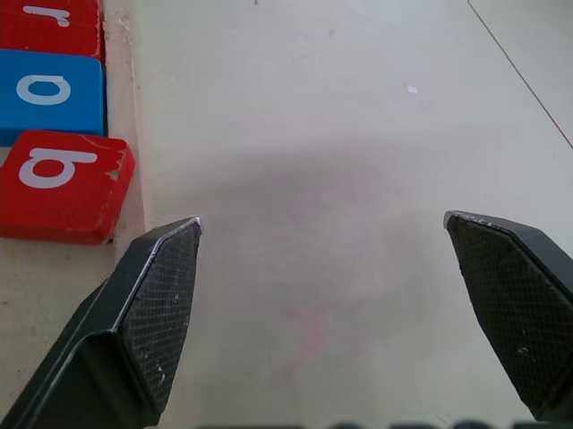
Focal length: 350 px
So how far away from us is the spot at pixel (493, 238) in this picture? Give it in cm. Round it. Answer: The distance between the lens and the spot at pixel (493, 238) is 8 cm.
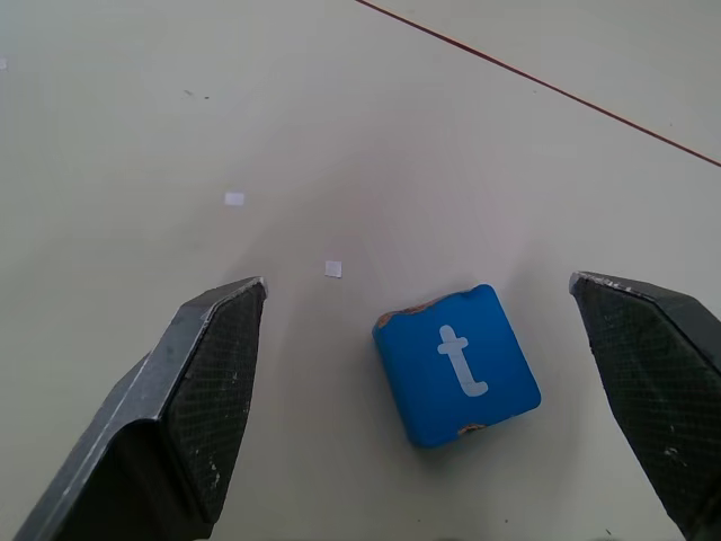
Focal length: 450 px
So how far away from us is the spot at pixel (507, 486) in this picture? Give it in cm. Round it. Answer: The distance between the lens and the spot at pixel (507, 486) is 10 cm.
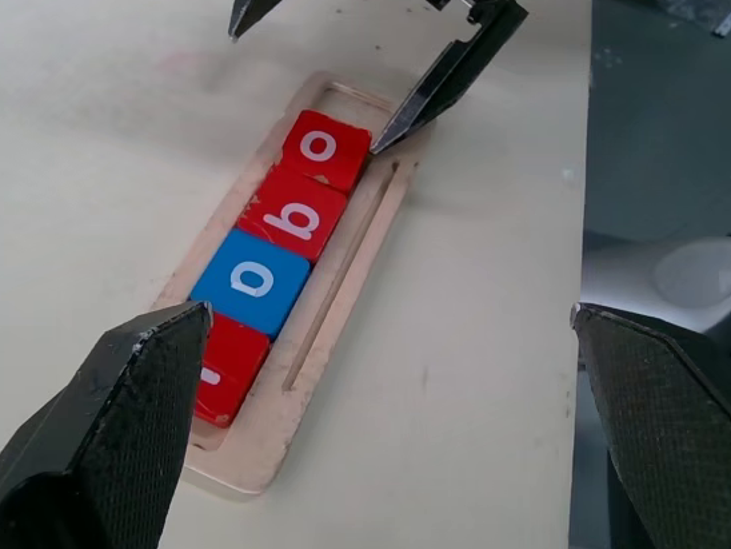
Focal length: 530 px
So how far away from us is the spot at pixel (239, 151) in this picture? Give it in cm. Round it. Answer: The distance between the lens and the spot at pixel (239, 151) is 21 cm.
